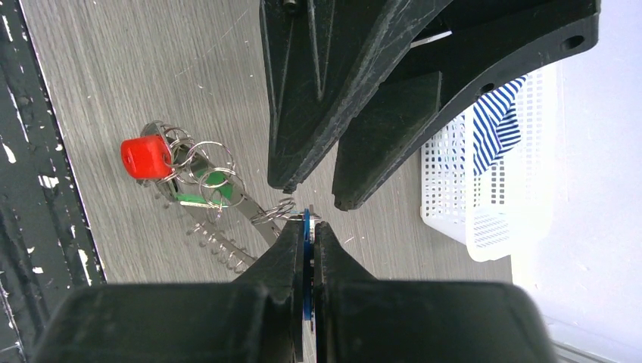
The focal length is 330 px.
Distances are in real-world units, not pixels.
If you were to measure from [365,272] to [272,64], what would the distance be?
0.287 feet

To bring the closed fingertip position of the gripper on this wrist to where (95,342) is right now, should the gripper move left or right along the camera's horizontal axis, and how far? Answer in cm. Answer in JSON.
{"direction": "left", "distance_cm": 1.8}

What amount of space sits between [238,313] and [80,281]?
302 mm

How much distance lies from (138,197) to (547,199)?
1.996ft

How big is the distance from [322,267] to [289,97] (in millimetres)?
70

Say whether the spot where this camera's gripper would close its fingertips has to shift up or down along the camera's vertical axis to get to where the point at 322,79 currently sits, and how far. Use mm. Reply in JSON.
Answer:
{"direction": "up", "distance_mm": 55}

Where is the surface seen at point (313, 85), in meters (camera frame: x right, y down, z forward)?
(-0.001, -0.037, 0.120)

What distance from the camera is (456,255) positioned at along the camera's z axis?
58.3 cm

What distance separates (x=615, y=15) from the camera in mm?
519

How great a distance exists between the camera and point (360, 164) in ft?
0.50

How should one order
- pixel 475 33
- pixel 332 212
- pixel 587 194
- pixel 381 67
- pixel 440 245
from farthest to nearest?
1. pixel 587 194
2. pixel 440 245
3. pixel 332 212
4. pixel 475 33
5. pixel 381 67

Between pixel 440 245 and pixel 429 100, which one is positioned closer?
pixel 429 100

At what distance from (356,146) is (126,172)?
22.1 cm

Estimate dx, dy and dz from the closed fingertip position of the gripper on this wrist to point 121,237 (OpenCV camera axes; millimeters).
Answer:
(-165, 26, 130)

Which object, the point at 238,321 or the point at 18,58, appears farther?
the point at 18,58

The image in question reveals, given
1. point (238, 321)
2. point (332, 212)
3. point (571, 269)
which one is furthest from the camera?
point (571, 269)

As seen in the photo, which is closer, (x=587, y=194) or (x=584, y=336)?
(x=587, y=194)

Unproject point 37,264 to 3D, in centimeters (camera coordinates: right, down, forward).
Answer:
(-21.3, 6.0, 24.7)

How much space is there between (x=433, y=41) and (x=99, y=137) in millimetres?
263

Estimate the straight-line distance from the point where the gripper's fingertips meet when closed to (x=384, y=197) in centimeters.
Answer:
33.4

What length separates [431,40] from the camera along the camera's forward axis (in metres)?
0.15

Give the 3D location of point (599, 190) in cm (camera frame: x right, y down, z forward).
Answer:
(51.1, 0.8, 58.5)

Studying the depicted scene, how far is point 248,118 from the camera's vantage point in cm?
34.3

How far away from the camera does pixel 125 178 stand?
0.918 ft

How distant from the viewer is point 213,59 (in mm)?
318

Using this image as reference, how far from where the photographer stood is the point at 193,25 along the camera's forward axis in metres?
0.31

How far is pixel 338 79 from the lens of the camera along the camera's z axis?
0.11 meters
